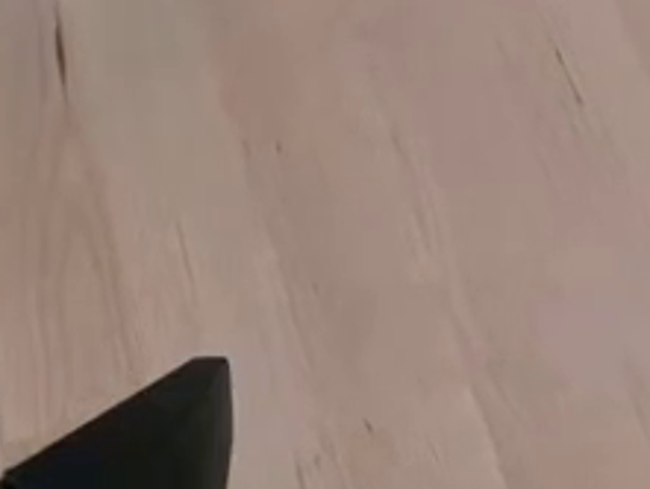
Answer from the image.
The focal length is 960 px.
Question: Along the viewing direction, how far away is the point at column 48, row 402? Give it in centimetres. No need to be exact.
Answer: Somewhere near 30 cm.

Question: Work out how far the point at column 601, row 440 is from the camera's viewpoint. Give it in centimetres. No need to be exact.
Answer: Somewhere near 29 cm.

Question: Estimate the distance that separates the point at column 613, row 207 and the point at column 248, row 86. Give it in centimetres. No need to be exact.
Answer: About 13 cm apart.

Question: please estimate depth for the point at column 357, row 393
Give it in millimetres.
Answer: 295 mm from the camera.

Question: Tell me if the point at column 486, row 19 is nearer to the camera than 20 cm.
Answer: no

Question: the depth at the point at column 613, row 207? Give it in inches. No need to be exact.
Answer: Estimated at 12 in.

